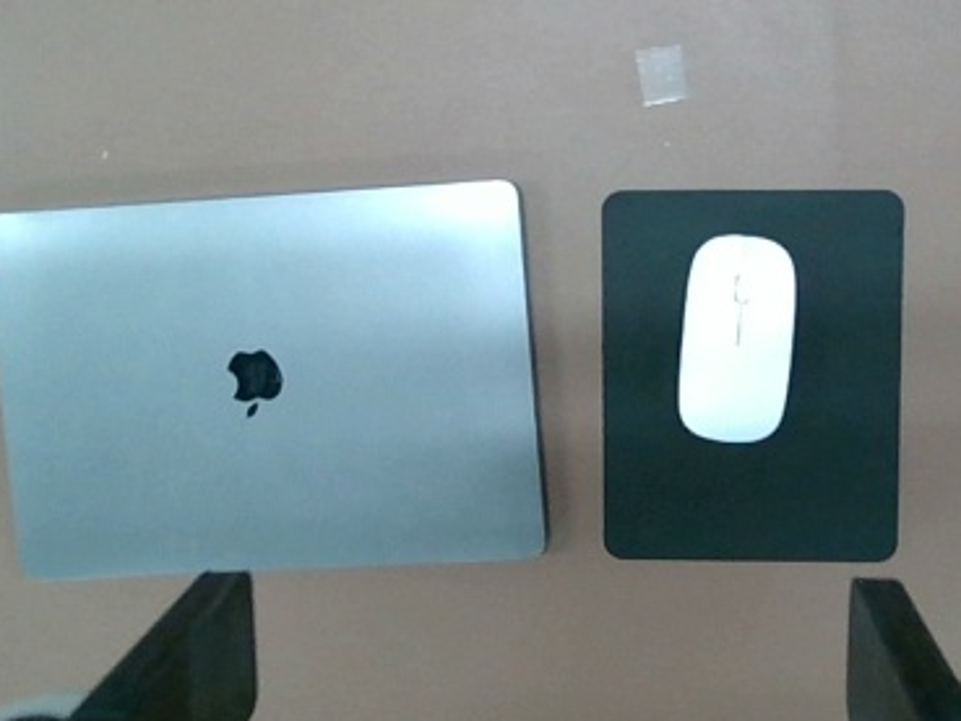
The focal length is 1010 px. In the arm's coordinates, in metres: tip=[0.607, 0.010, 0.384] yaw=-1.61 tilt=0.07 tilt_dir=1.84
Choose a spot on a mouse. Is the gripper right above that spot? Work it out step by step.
Mouse: at (740, 287)
Where the gripper would land: (644, 256)
Offset right in the picture ≈ 0.051 m
Offset up in the picture ≈ -0.015 m
Picture right, in the arm's axes = (cos(yaw), sin(yaw)) = (cos(-1.61), sin(-1.61)) = (-0.039, -0.999)
Picture up, in the arm's axes = (-sin(yaw), cos(yaw)) = (0.999, -0.039)
Move = offset right * picture right + offset up * picture up = 0.051 * (-0.039, -0.999) + (-0.015) * (0.999, -0.039) = (-0.017, -0.050) m
New position = tip + move = (0.607, 0.010) + (-0.017, -0.050) = (0.590, -0.040) m
Distance to move = sqrt((-0.017)^2 + (-0.050)^2) = 0.053 m
Lined up (within 0.02 m)? 0.053 >= 0.02, so no
